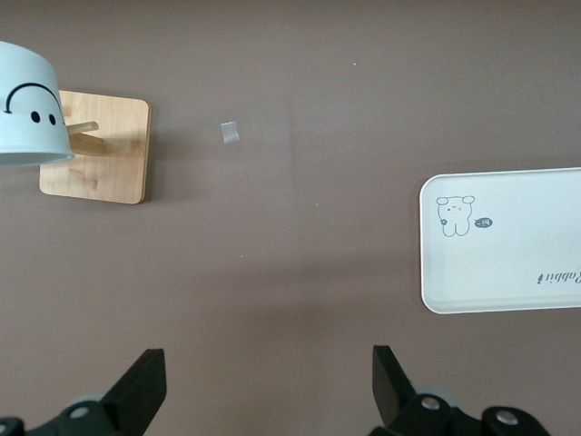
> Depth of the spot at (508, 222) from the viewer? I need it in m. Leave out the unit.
0.545
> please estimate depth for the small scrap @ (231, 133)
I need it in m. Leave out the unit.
0.541
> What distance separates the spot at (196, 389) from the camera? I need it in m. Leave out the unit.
0.575
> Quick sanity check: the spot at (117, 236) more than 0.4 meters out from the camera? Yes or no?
Yes
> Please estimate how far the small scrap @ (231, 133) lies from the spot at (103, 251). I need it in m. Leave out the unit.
0.277
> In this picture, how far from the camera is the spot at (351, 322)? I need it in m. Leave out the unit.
0.563
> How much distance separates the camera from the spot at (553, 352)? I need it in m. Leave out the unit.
0.563
